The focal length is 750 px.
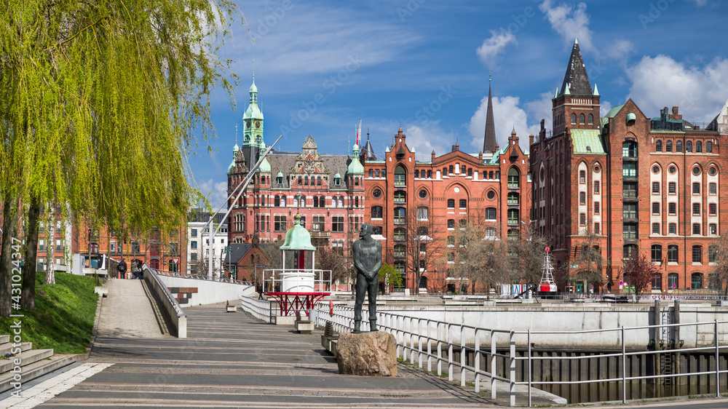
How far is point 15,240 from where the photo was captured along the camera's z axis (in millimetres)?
17375

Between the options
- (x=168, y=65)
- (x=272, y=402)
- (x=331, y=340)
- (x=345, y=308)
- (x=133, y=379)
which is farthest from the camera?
(x=345, y=308)

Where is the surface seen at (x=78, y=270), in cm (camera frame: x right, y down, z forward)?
(-1967, 453, 5159)

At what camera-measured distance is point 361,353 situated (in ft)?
48.3

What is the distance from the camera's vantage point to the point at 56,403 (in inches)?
429

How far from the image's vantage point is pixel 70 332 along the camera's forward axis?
2052 centimetres

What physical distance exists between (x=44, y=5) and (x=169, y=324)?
16025 millimetres

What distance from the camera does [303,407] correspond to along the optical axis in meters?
11.0

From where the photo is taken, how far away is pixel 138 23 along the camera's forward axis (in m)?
15.4

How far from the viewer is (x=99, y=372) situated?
14430mm

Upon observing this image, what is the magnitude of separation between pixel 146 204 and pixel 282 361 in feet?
16.5

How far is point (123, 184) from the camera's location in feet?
48.8

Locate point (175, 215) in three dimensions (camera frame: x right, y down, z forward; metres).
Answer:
(-4.20, 0.23, 16.67)

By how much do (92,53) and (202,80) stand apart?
2940 millimetres

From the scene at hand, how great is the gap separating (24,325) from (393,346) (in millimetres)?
9013

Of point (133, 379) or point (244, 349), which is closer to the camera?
point (133, 379)

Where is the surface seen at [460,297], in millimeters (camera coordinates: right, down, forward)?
(8460, 8141, 65750)

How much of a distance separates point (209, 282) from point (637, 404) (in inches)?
1867

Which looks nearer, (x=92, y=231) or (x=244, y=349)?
(x=92, y=231)

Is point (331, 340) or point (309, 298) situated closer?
point (331, 340)

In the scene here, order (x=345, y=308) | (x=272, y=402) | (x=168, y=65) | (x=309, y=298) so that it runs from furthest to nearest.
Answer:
(x=309, y=298) → (x=345, y=308) → (x=168, y=65) → (x=272, y=402)

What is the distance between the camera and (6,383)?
12.1m

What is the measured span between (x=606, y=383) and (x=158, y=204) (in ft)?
91.8
